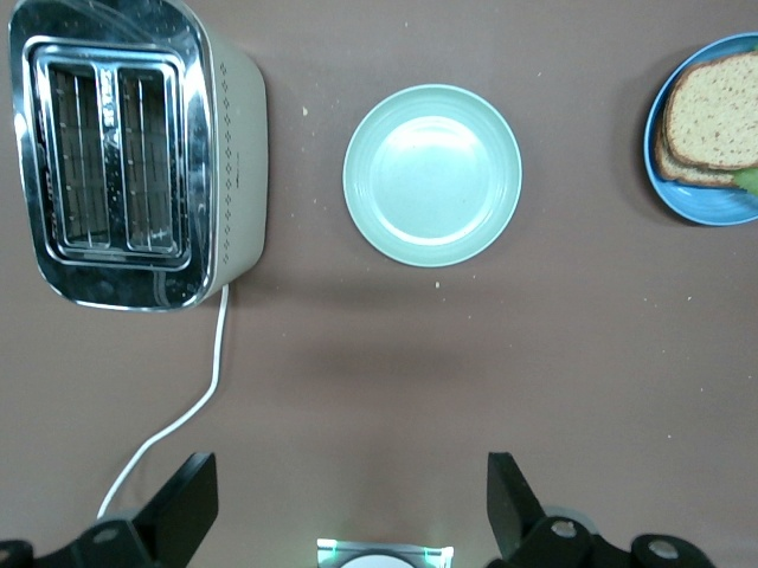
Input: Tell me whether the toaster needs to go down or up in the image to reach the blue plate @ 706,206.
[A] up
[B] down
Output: B
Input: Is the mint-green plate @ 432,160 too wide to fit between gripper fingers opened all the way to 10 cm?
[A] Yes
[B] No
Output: A
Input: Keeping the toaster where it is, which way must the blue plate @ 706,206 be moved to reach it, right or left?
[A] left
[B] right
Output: A
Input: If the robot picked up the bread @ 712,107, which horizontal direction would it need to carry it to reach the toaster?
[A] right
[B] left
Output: B
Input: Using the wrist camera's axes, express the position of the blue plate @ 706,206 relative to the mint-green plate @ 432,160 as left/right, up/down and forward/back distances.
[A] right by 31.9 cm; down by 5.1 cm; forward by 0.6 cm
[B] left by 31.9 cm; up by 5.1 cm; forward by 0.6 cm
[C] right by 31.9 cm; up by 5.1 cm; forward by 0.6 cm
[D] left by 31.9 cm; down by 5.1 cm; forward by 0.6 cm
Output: A
